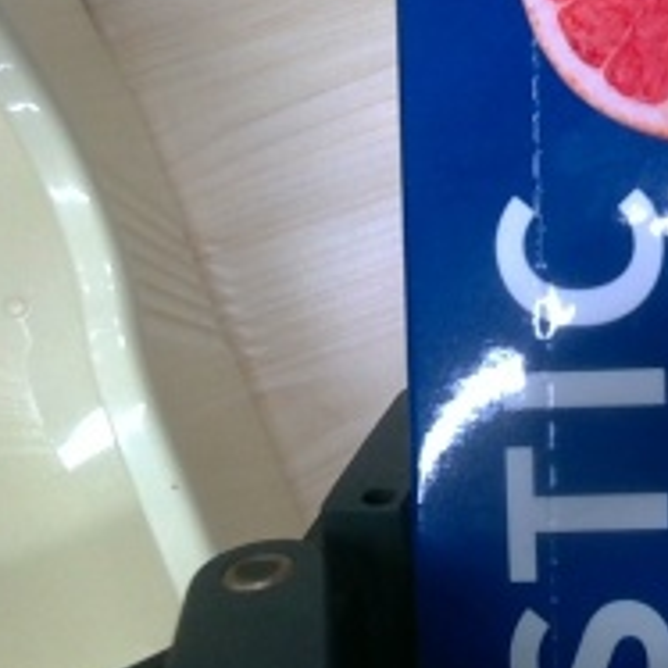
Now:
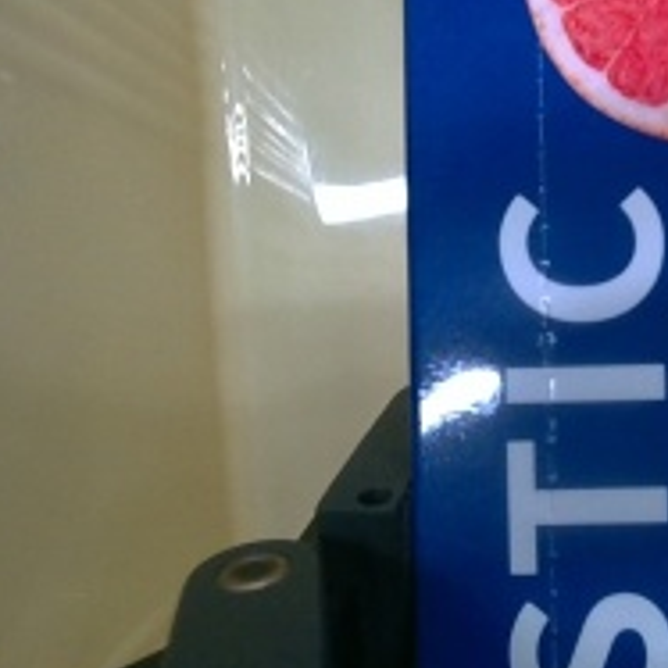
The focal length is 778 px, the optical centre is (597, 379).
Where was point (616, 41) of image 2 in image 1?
moved
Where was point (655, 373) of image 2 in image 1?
moved
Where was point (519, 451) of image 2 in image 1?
moved
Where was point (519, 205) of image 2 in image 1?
moved
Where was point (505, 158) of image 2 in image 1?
moved
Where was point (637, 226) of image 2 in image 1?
moved
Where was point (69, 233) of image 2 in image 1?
out of view
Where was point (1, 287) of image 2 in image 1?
out of view
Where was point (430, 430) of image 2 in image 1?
moved
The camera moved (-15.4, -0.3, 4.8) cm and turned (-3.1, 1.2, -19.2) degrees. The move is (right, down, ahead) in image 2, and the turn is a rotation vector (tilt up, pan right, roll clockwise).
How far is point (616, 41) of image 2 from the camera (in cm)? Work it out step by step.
Same point in image 1: it moved, so can't triangulate
Estimated depth ≈ 6.9 cm
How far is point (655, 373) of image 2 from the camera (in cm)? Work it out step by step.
Same point in image 1: it moved, so can't triangulate
Estimated depth ≈ 6.9 cm
